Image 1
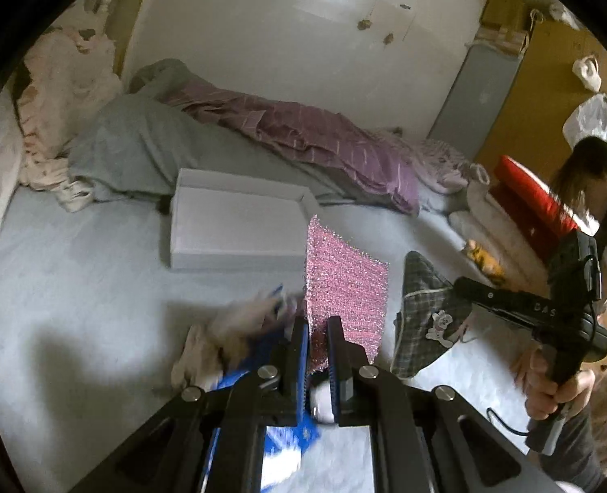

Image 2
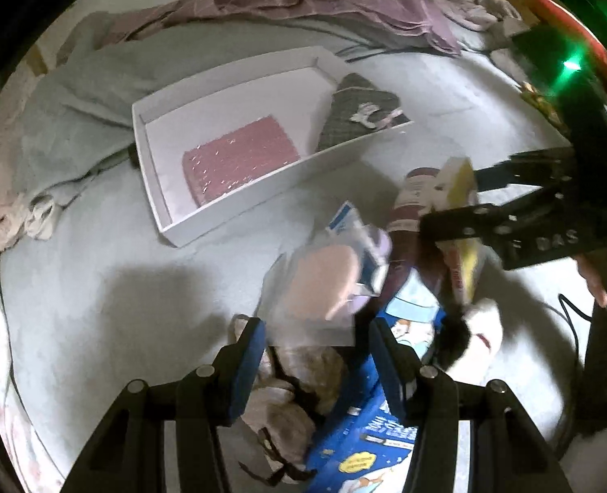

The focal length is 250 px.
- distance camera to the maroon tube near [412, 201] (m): 0.17
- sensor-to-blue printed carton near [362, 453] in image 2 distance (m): 0.10
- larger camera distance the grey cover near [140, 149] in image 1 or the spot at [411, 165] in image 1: spot at [411, 165] in image 1
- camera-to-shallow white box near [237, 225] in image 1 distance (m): 0.40
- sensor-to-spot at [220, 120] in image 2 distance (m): 0.25
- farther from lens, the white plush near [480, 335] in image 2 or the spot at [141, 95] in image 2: spot at [141, 95] in image 2
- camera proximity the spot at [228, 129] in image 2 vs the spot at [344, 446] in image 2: spot at [344, 446] in image 2
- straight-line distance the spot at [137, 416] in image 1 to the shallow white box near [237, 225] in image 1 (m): 0.32
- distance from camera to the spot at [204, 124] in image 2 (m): 0.25
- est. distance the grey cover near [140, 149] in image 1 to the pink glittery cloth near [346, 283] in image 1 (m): 0.41
